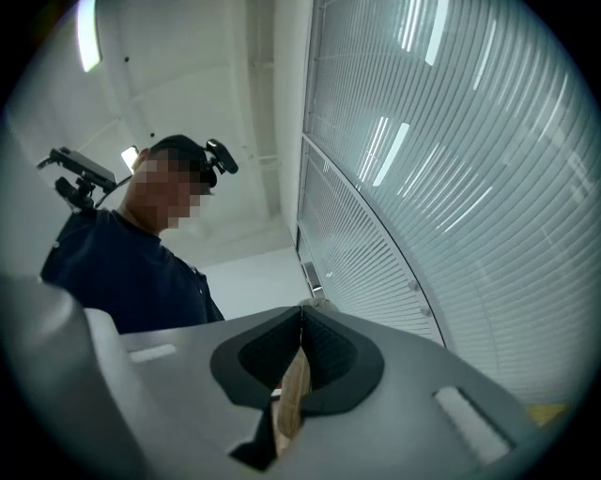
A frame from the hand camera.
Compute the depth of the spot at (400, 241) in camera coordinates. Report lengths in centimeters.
45.0 centimeters
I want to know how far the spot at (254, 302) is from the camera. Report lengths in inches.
89.4 inches
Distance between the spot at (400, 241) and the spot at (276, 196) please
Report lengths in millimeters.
2706 millimeters
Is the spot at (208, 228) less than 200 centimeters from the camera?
no
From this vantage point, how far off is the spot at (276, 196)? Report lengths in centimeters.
285.8 centimeters
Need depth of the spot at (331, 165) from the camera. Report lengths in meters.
0.748 meters
